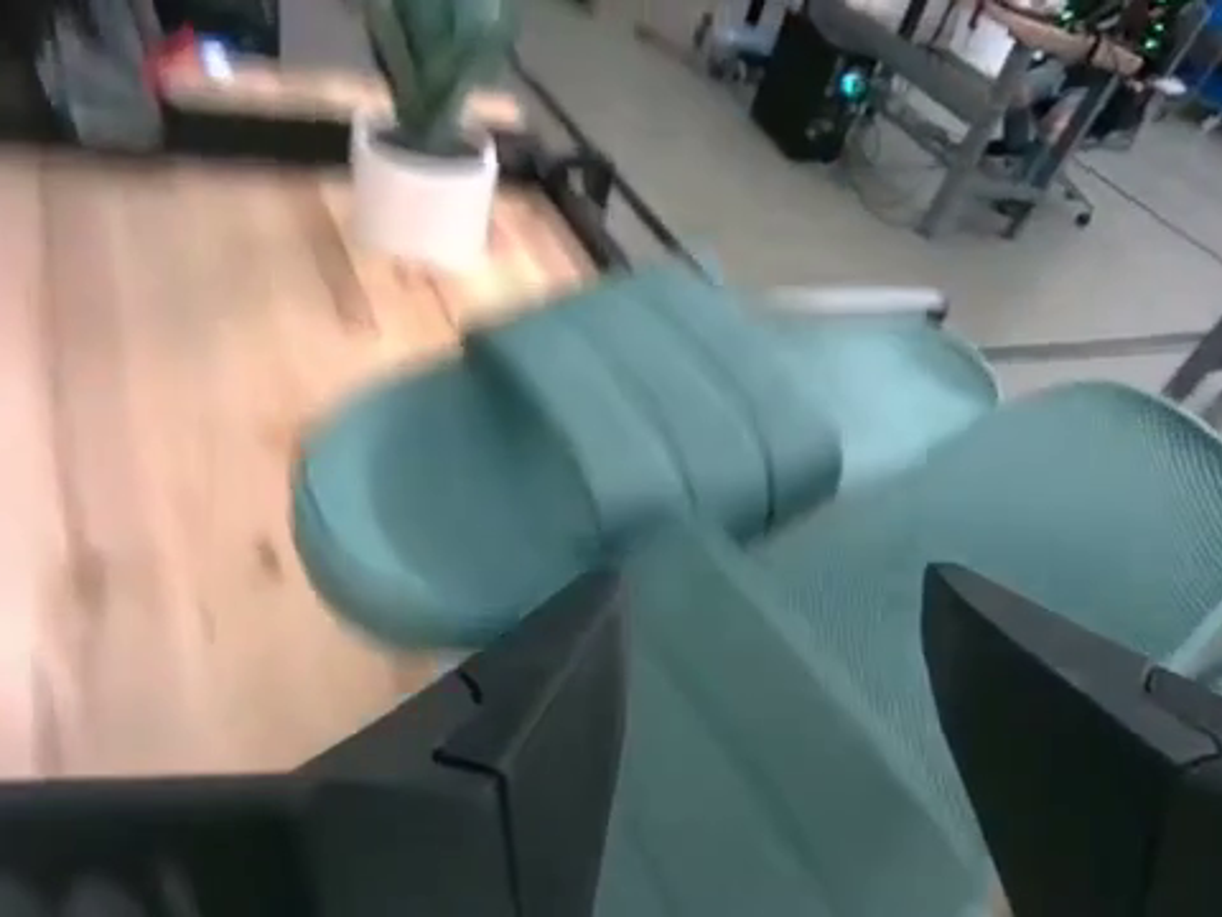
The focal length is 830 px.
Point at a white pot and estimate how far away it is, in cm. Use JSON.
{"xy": [426, 194], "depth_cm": 55.2}
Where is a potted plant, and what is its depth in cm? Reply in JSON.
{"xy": [444, 39], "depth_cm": 50.6}
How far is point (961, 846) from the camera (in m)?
0.148
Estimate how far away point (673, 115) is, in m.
3.482
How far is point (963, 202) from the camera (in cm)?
355.0
